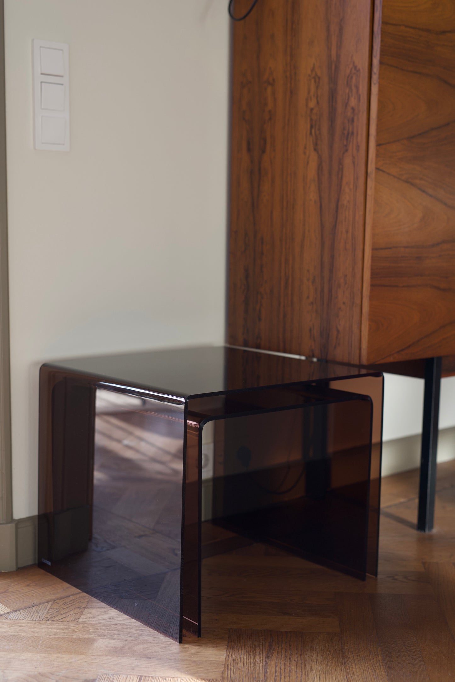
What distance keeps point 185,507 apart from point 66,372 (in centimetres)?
47

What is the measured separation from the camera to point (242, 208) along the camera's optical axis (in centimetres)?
199

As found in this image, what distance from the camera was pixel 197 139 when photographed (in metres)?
1.95

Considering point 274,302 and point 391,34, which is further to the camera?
point 274,302

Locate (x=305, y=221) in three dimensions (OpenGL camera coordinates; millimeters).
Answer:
(214, 328, -1792)

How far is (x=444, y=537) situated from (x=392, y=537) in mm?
155

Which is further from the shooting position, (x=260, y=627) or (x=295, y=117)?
(x=295, y=117)

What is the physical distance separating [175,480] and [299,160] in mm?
1190

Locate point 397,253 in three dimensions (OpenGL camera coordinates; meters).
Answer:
(0.44, 0.23, -1.68)

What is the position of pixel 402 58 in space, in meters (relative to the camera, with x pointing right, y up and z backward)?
(0.43, 0.70, -1.60)

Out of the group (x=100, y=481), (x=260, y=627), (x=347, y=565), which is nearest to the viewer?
(x=260, y=627)

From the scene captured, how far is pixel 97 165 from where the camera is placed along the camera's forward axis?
5.78 ft

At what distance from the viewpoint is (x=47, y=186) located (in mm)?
1680

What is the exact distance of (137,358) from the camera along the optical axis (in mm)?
1729

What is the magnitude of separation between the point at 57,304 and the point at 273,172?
72cm

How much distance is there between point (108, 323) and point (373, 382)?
0.74 meters

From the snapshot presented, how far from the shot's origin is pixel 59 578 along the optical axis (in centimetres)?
163

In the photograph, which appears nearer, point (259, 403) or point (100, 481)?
point (259, 403)

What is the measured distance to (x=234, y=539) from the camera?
190 centimetres

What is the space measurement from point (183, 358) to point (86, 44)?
861mm

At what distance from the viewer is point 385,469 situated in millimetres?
2430

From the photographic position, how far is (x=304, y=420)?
1946mm

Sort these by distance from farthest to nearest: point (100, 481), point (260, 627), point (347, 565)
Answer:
1. point (100, 481)
2. point (347, 565)
3. point (260, 627)
